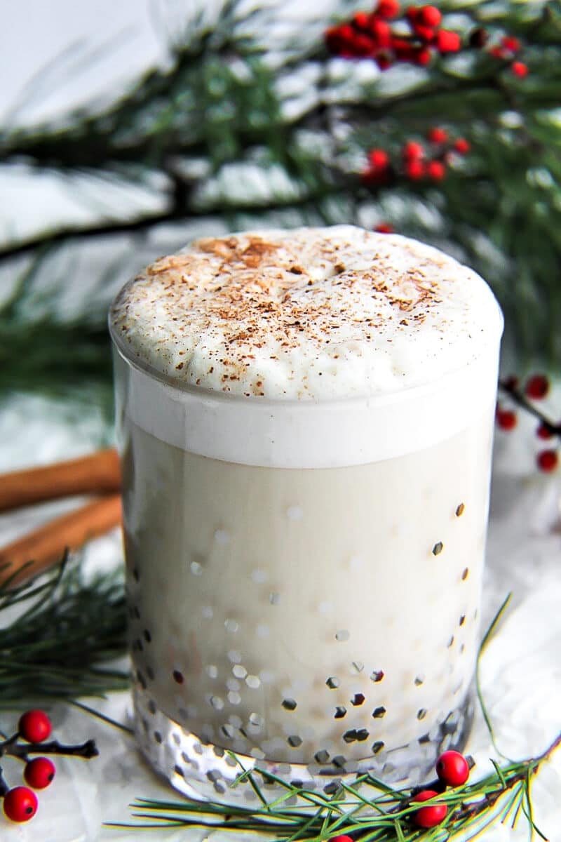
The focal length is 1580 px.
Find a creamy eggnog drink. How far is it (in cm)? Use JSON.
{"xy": [304, 504], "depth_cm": 31.2}
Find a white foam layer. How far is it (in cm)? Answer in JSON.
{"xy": [306, 316], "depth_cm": 32.2}
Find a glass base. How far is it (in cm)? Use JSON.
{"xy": [224, 767], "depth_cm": 34.6}
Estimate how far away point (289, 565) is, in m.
0.319
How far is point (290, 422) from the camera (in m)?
0.306
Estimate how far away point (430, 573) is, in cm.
33.2
